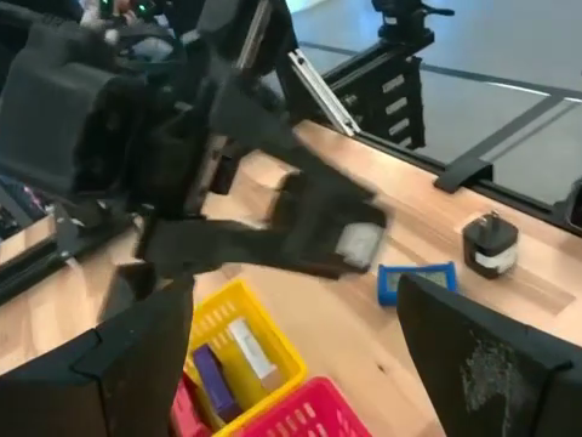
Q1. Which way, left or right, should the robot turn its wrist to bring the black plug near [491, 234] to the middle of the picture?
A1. Right

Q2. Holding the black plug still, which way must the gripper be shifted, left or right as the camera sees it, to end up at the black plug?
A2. Right

